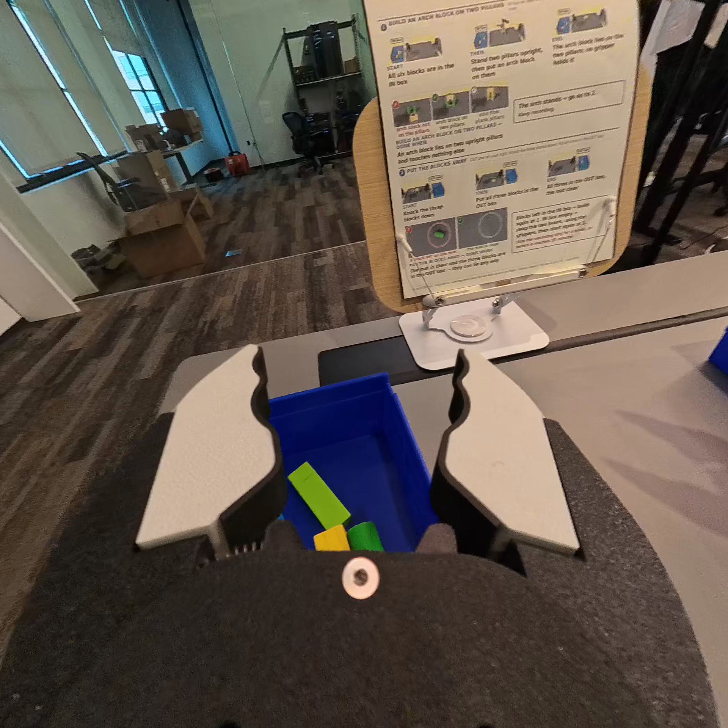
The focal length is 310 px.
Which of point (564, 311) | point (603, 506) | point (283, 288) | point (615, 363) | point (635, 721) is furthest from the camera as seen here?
point (283, 288)

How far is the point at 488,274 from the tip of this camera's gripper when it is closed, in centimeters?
31.5

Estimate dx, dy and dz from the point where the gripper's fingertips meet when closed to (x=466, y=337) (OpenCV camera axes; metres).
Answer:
(0.178, -0.038, 0.385)

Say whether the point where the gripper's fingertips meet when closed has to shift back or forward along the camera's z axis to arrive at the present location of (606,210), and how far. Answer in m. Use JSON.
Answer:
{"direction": "forward", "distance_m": 0.239}

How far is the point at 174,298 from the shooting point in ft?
8.128

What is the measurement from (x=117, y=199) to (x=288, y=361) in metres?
4.427

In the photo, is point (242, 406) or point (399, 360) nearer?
point (242, 406)

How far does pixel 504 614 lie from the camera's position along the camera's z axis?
0.046m

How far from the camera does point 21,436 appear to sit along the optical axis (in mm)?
1550

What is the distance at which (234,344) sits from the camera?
1.882 metres

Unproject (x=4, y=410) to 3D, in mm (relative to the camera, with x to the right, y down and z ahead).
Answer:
(-2032, 260, 1725)

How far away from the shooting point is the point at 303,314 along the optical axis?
6.596ft

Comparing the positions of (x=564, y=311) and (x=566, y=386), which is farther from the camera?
(x=564, y=311)

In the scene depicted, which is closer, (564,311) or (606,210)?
(606,210)

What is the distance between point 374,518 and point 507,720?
329mm

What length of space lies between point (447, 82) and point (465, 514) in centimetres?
42.3

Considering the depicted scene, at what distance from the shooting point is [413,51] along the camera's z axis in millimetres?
314

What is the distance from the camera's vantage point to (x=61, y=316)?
8.333 feet

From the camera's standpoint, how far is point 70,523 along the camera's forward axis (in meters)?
1.160

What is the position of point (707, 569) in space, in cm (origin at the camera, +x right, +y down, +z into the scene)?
(30.8, 18.4, 27.4)

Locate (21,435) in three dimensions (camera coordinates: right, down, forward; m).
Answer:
(-1.736, 0.365, 1.550)

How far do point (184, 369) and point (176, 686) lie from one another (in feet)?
2.047

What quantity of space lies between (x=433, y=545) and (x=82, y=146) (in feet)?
18.340

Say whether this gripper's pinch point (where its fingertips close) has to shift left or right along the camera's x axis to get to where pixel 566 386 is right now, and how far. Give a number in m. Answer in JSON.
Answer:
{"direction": "right", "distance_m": 0.291}

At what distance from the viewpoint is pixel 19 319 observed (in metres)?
2.578

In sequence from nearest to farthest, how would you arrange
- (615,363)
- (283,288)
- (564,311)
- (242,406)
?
1. (242,406)
2. (615,363)
3. (564,311)
4. (283,288)

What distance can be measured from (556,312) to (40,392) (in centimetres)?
260.0
